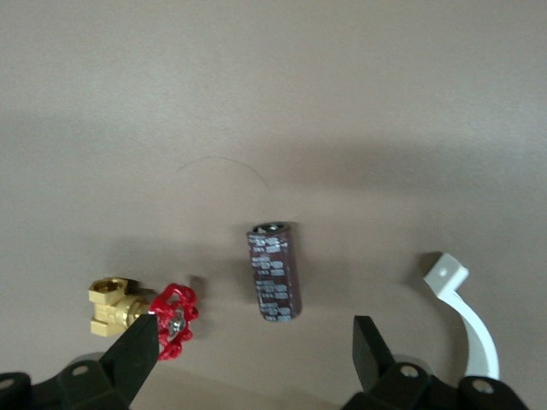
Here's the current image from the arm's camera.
If a laser pointer held at the dark brown electrolytic capacitor put its dot on the white curved hook, in which direction across the image was it shining, right or left?
=> right
If one person said the dark brown electrolytic capacitor is left of the white curved hook and another said the white curved hook is left of the dark brown electrolytic capacitor, which claim would be wrong, the first claim or the second claim?
=> the second claim
